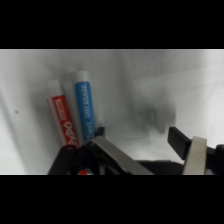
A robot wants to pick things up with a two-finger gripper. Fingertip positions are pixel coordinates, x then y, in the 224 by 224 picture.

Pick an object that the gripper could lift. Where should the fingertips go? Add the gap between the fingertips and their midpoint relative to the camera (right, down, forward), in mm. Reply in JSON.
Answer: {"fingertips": [[67, 108], [102, 101]], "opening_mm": 42, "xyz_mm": [-32, -10, 143]}

